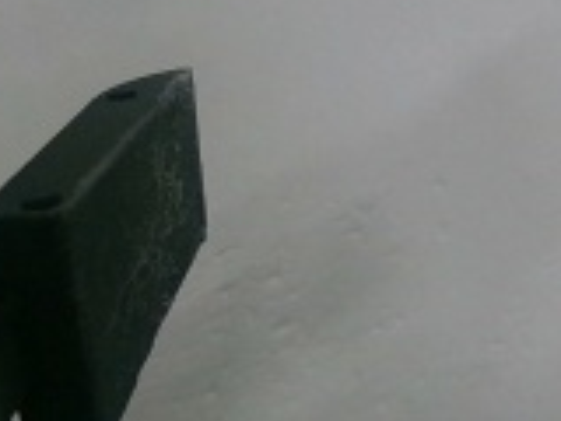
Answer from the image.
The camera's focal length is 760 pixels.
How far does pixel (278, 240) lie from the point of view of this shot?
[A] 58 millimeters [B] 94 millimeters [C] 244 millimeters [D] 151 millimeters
D
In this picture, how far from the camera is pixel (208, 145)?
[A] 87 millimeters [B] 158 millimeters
B
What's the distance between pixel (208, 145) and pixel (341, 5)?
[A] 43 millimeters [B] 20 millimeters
A
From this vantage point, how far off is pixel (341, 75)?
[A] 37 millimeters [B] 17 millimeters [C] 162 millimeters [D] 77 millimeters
C
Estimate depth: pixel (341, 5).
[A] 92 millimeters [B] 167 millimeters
B
